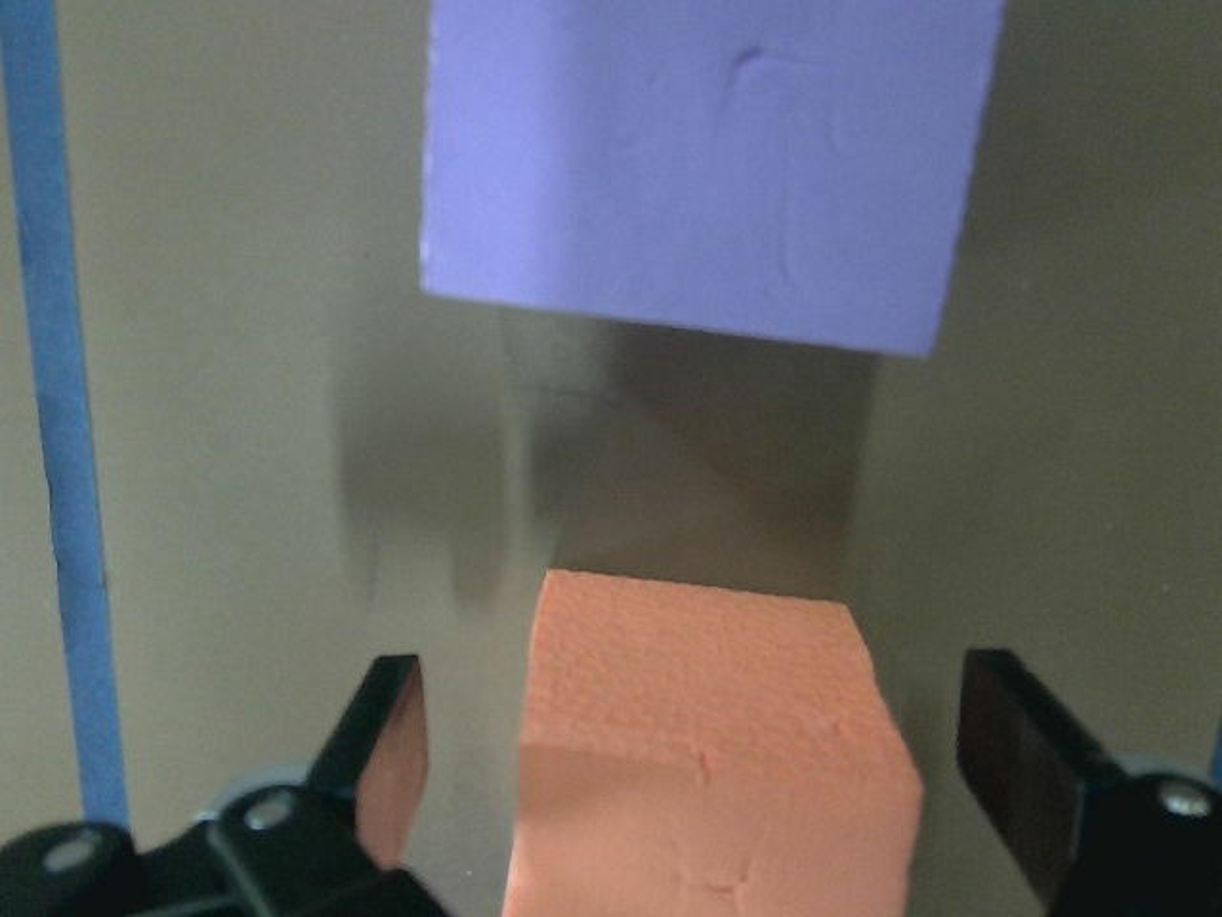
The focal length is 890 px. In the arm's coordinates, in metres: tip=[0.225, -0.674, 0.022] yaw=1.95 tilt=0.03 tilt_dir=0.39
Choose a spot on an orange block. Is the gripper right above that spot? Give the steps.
Orange block: pixel (718, 768)
Where the gripper would land: (690, 672)
Error right in the picture ≈ 0.002 m
Error up in the picture ≈ 0.003 m
Picture right, in the arm's axes = (cos(yaw), sin(yaw)) = (cos(1.95), sin(1.95)) = (-0.370, 0.929)
Picture up, in the arm's axes = (-sin(yaw), cos(yaw)) = (-0.929, -0.370)
Move = error right · picture right + error up · picture up = 0.002 · (-0.370, 0.929) + 0.003 · (-0.929, -0.370) = (-0.004, 0.001) m
Goal = tip + move = (0.225, -0.674) + (-0.004, 0.001) = (0.221, -0.673) m
Distance to move = √((-0.004)² + 0.001²) = 0.004 m
Lined up (within 0.02 m)? 0.004 < 0.02, so yes
